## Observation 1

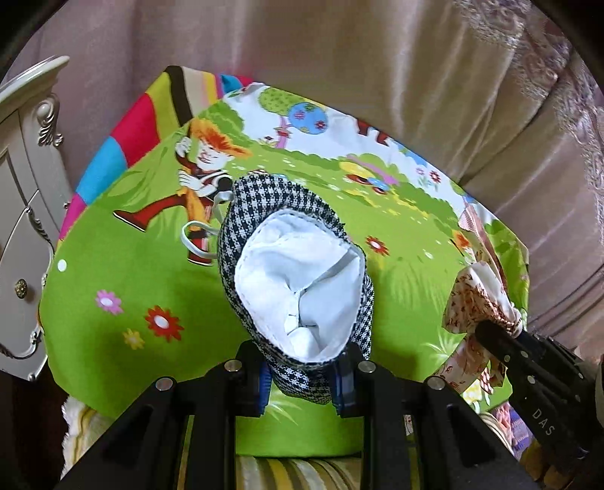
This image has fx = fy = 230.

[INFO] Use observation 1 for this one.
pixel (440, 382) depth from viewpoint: 62 millimeters.
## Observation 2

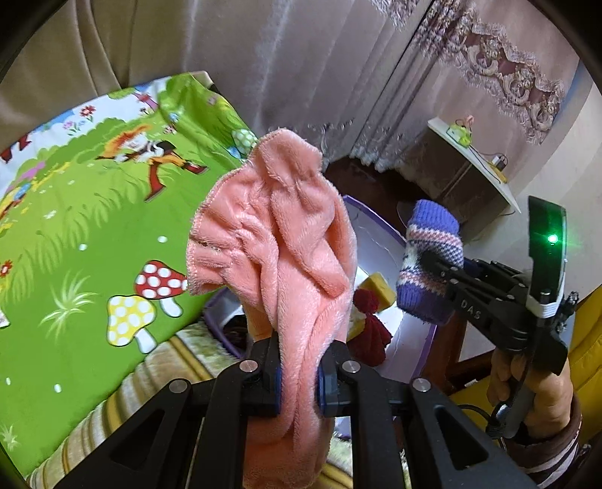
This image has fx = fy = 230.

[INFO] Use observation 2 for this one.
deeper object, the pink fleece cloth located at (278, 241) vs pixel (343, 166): Pixel (343, 166).
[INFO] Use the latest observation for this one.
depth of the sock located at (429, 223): 206 millimeters.
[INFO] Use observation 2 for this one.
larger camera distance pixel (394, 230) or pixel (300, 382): Pixel (394, 230).
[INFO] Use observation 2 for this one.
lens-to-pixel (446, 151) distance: 1272 millimeters.
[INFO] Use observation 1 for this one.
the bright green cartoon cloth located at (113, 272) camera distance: 150 millimeters.
